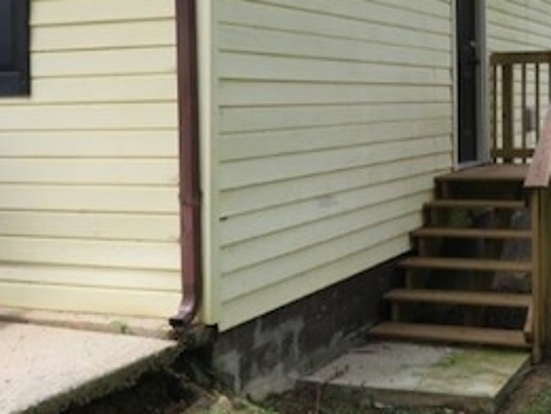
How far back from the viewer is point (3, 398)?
328 cm

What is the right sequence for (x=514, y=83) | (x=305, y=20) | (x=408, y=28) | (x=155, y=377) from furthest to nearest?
1. (x=514, y=83)
2. (x=408, y=28)
3. (x=305, y=20)
4. (x=155, y=377)

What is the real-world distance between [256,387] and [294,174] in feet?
3.46

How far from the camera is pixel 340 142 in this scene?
4.96 meters

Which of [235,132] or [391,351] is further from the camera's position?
[391,351]

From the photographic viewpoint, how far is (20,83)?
4.27m

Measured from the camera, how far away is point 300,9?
4.46m

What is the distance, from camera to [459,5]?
6.63 m

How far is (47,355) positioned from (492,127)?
15.6ft

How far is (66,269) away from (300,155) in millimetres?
1244

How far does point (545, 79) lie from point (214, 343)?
19.2ft

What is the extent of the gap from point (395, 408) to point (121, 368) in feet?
4.79

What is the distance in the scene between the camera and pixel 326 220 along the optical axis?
4.83m

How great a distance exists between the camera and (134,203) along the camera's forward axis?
403cm

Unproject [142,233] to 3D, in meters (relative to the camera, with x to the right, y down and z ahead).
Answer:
(-0.58, 0.10, 4.01)

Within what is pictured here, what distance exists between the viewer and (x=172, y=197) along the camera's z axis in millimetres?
3922

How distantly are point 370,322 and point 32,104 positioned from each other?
93.8 inches

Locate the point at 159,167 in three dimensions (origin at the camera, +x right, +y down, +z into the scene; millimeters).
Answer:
(-505, -183, 3941)

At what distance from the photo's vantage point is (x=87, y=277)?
164 inches

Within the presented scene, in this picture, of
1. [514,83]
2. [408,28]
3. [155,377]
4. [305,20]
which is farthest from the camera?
[514,83]

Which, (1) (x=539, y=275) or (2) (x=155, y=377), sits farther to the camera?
(1) (x=539, y=275)

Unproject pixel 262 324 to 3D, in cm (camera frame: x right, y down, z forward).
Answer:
(-5, 56, 431)

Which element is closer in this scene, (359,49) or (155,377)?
(155,377)
